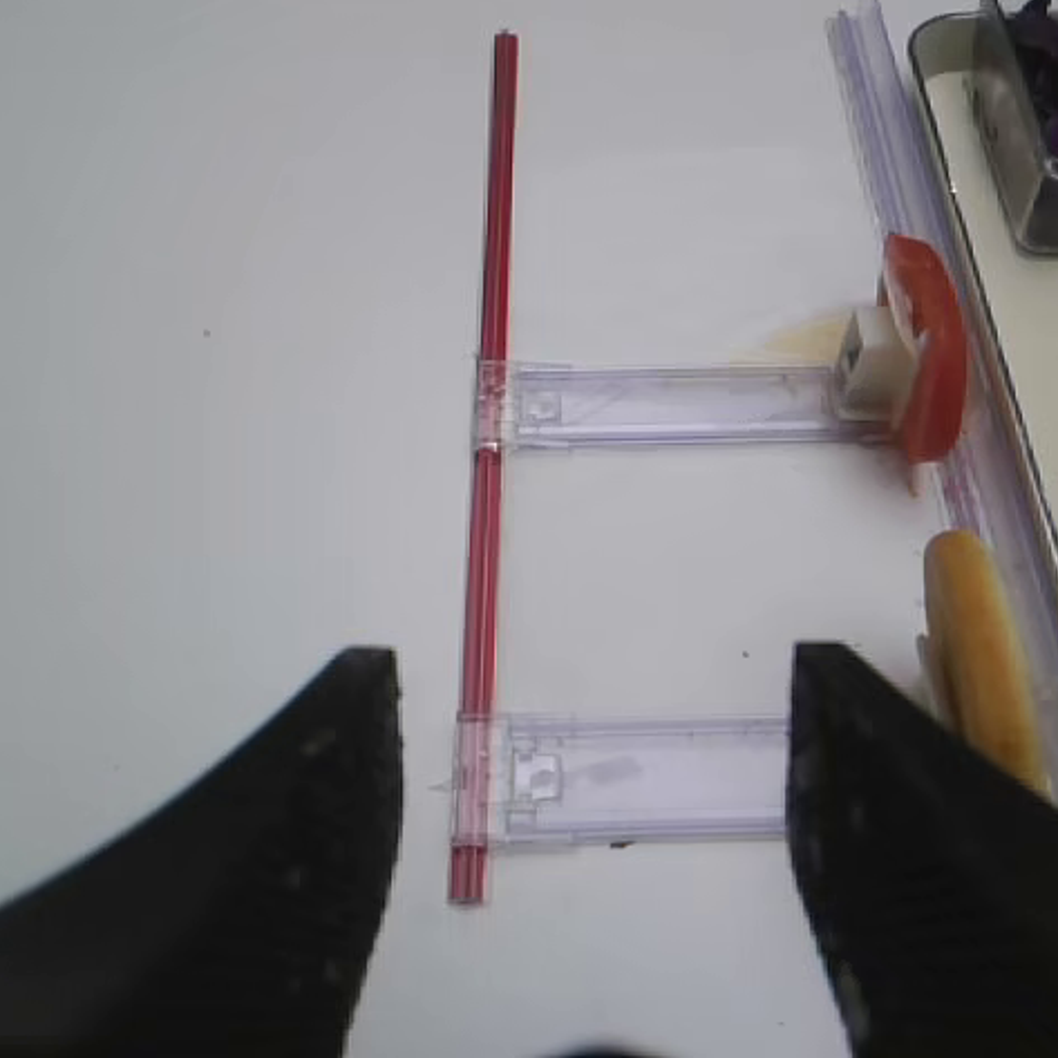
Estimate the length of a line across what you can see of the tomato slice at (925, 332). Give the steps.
Actual size ~ 7.3 cm
Opposite edges: (917, 240), (937, 460)
Size in the image = sqrt((937 - 917)**2 + (460 - 240)**2) = 221 px
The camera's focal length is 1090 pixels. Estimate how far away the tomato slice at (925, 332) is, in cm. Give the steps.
Depth = focal length * actual size / size in the image = 1090 * 7.3 / 221 = 36.0 cm
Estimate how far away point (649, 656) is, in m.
0.35
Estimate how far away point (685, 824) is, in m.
0.32
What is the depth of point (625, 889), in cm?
30.9
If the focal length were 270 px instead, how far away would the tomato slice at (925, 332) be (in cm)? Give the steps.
Depth = focal length * actual size / size in the image = 270 * 7.3 / 221 = 8.9 cm
